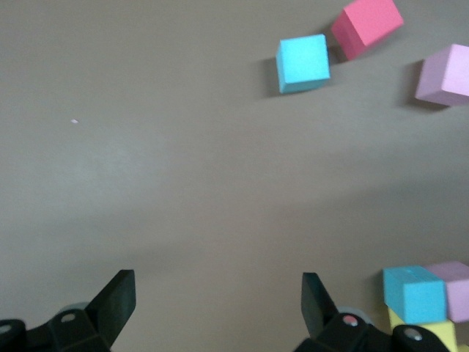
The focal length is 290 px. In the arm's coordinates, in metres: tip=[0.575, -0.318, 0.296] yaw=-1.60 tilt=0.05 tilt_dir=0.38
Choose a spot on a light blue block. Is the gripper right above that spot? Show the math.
Light blue block: pixel (414, 291)
Where the gripper would land: (234, 209)
Gap right in the picture ≈ 0.260 m
Gap up in the picture ≈ -0.114 m
Picture right, in the arm's axes = (cos(yaw), sin(yaw)) = (cos(-1.60), sin(-1.60)) = (-0.029, -1.000)
Picture up, in the arm's axes = (-sin(yaw), cos(yaw)) = (1.000, -0.029)
Move = gap right · picture right + gap up · picture up = 0.260 · (-0.029, -1.000) + (-0.114) · (1.000, -0.029) = (-0.122, -0.257) m
New position = tip + move = (0.575, -0.318) + (-0.122, -0.257) = (0.453, -0.575) m
Distance to move = √((-0.122)² + (-0.257)²) = 0.284 m
Lined up (within 0.02 m)? 0.284 ≥ 0.02, so no
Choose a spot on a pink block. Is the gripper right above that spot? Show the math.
Pink block: pixel (443, 84)
Where the gripper would land: (234, 209)
Gap right in the picture ≈ 0.292 m
Gap up in the picture ≈ 0.178 m
Picture right, in the arm's axes = (cos(yaw), sin(yaw)) = (cos(-1.60), sin(-1.60)) = (-0.029, -1.000)
Picture up, in the arm's axes = (-sin(yaw), cos(yaw)) = (1.000, -0.029)
Move = gap right · picture right + gap up · picture up = 0.292 · (-0.029, -1.000) + 0.178 · (1.000, -0.029) = (0.170, -0.297) m
New position = tip + move = (0.575, -0.318) + (0.170, -0.297) = (0.745, -0.615) m
Distance to move = √(0.170² + (-0.297)²) = 0.342 m
Lined up (within 0.02 m)? 0.342 ≥ 0.02, so no
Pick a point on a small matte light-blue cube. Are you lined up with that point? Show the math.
Small matte light-blue cube: pixel (302, 56)
Where the gripper would land: (234, 209)
Gap right in the picture ≈ 0.099 m
Gap up in the picture ≈ 0.219 m
Picture right, in the arm's axes = (cos(yaw), sin(yaw)) = (cos(-1.60), sin(-1.60)) = (-0.029, -1.000)
Picture up, in the arm's axes = (-sin(yaw), cos(yaw)) = (1.000, -0.029)
Move = gap right · picture right + gap up · picture up = 0.099 · (-0.029, -1.000) + 0.219 · (1.000, -0.029) = (0.216, -0.105) m
New position = tip + move = (0.575, -0.318) + (0.216, -0.105) = (0.791, -0.423) m
Distance to move = √(0.216² + (-0.105)²) = 0.240 m
Lined up (within 0.02 m)? 0.240 ≥ 0.02, so no
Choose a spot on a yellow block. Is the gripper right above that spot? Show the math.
Yellow block: pixel (443, 329)
Where the gripper would land: (234, 209)
Gap right in the picture ≈ 0.302 m
Gap up in the picture ≈ -0.170 m
Picture right, in the arm's axes = (cos(yaw), sin(yaw)) = (cos(-1.60), sin(-1.60)) = (-0.029, -1.000)
Picture up, in the arm's axes = (-sin(yaw), cos(yaw)) = (1.000, -0.029)
Move = gap right · picture right + gap up · picture up = 0.302 · (-0.029, -1.000) + (-0.170) · (1.000, -0.029) = (-0.179, -0.297) m
New position = tip + move = (0.575, -0.318) + (-0.179, -0.297) = (0.396, -0.615) m
Distance to move = √((-0.179)² + (-0.297)²) = 0.347 m
Lined up (within 0.02 m)? 0.347 ≥ 0.02, so no
